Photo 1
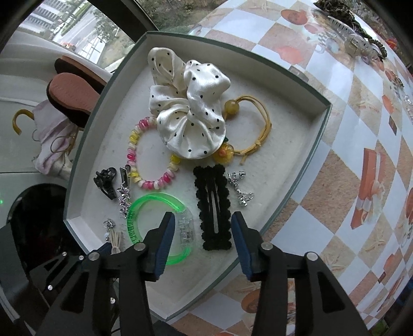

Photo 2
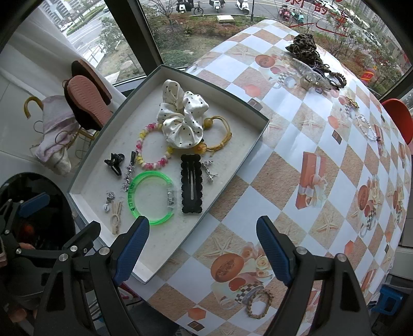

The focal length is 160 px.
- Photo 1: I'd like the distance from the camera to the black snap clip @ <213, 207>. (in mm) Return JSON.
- {"result_mm": 142}
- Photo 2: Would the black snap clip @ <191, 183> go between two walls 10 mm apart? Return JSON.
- {"result": false}
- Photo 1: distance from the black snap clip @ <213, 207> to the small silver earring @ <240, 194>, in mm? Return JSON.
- {"result_mm": 27}
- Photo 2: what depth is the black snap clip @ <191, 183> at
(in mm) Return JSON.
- {"result_mm": 220}
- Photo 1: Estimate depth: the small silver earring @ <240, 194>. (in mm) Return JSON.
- {"result_mm": 139}
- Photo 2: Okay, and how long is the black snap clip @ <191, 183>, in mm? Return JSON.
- {"result_mm": 81}
